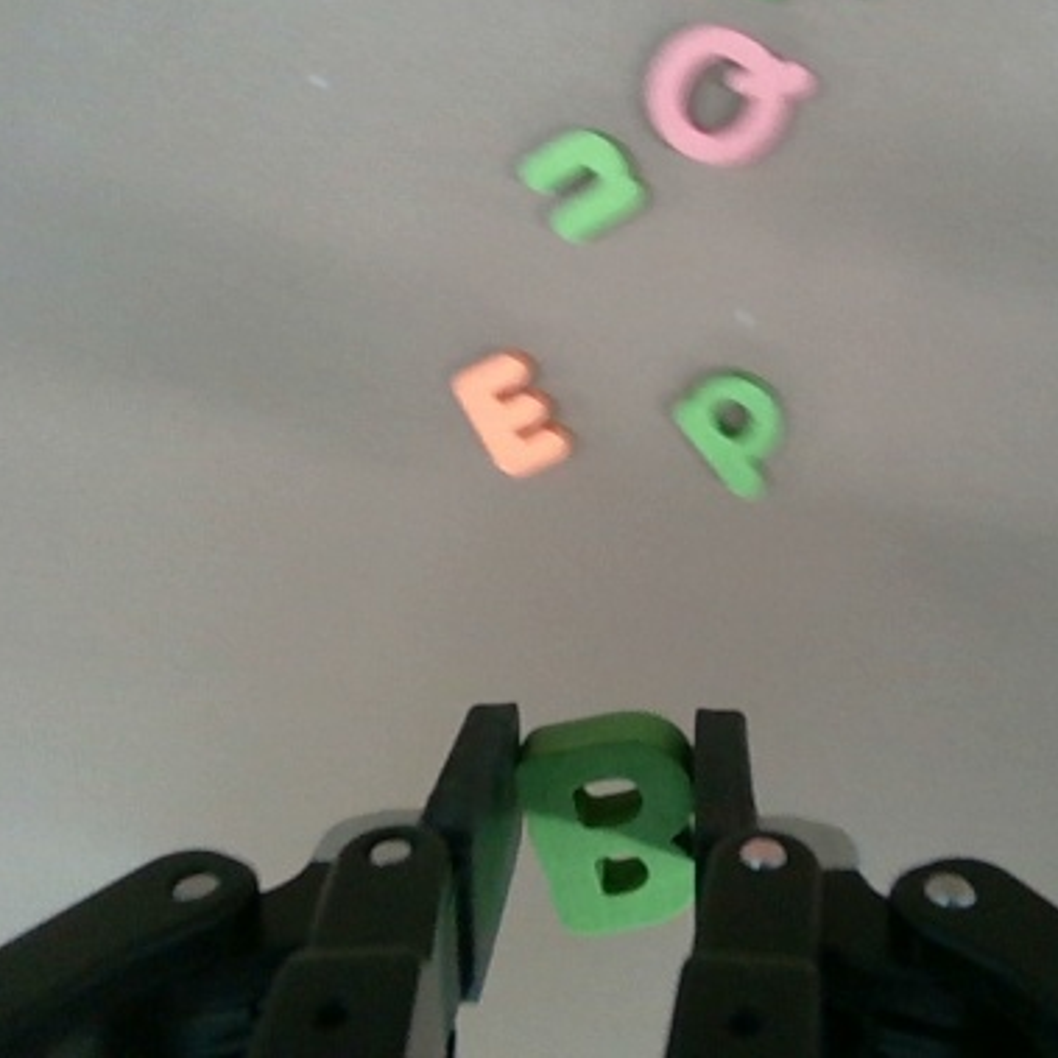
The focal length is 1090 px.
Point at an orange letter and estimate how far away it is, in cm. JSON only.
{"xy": [515, 428], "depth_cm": 29.8}
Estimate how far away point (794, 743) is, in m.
0.338
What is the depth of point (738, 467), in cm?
29.9
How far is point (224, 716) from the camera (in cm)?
35.0
